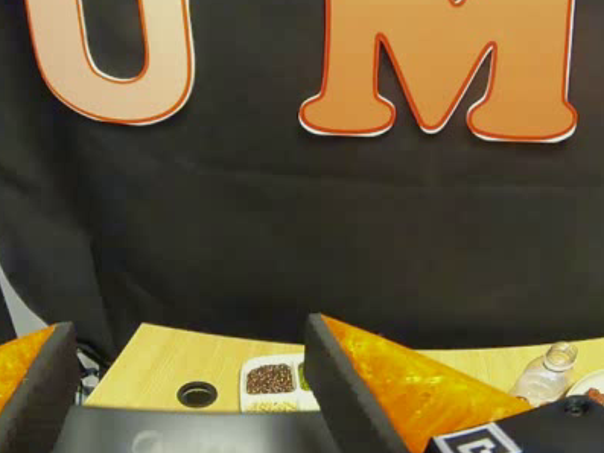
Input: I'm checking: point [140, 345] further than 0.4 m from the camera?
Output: Yes
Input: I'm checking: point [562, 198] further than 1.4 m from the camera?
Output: No
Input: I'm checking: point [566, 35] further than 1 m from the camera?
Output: No
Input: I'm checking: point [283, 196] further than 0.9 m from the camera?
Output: No
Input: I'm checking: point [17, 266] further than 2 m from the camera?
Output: No
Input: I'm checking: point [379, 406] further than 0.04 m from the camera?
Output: Yes
